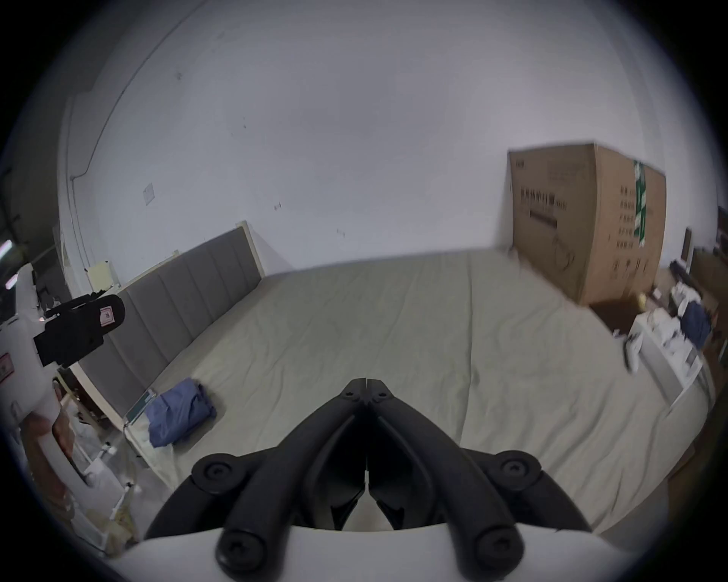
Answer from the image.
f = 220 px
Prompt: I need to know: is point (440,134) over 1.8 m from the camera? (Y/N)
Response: N.

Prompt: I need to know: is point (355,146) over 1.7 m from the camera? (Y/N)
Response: N.

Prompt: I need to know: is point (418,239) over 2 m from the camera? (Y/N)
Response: N.

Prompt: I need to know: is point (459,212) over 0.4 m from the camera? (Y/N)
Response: Y.

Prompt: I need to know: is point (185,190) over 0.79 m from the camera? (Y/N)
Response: Y.

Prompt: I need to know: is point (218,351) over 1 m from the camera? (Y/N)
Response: N.

